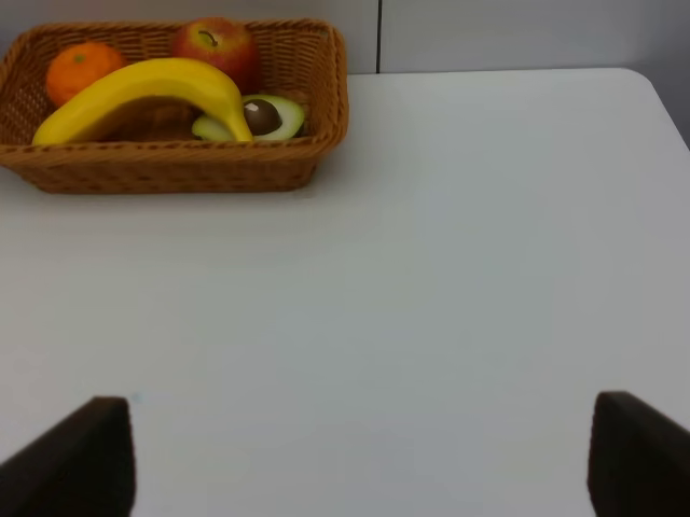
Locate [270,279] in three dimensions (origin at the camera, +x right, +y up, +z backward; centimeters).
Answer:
(-5.1, -1.2, -45.1)

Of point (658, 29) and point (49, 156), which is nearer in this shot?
point (49, 156)

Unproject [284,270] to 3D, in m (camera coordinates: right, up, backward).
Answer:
(-0.041, -0.006, -0.456)

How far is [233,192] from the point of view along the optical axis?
509 mm

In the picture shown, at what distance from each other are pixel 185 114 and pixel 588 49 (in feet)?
1.24

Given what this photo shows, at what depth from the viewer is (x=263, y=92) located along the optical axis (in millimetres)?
601

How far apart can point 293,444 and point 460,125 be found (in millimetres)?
328

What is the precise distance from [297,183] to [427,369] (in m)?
0.18

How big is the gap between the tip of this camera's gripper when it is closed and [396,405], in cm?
27.2

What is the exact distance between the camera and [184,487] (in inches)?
13.87

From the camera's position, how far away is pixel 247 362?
405mm

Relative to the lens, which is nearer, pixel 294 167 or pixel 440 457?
pixel 440 457

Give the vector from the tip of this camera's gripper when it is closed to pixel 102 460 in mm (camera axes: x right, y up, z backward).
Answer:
(-43, -1, 15)

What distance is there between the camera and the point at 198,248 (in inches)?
18.53

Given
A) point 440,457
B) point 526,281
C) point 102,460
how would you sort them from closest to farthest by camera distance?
point 102,460 < point 440,457 < point 526,281

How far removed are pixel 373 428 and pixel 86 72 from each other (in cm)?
36.5

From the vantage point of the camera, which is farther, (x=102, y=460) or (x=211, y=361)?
(x=211, y=361)

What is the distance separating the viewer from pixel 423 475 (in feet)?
1.17

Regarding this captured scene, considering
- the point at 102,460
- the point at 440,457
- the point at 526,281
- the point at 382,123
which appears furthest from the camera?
the point at 382,123

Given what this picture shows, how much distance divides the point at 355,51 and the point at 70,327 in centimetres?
35.8

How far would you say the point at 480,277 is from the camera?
0.45 metres

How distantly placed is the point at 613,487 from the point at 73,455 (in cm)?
8.7

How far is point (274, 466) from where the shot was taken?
36.0 centimetres

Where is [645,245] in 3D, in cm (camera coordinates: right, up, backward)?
(21.9, 1.3, -47.4)

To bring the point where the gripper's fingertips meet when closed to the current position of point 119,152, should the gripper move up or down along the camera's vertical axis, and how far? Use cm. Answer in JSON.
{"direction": "up", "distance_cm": 10.6}

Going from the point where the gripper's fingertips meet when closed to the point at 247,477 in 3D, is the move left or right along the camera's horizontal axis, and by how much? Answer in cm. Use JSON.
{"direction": "left", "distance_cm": 5.7}

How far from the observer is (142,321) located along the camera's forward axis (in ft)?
1.40
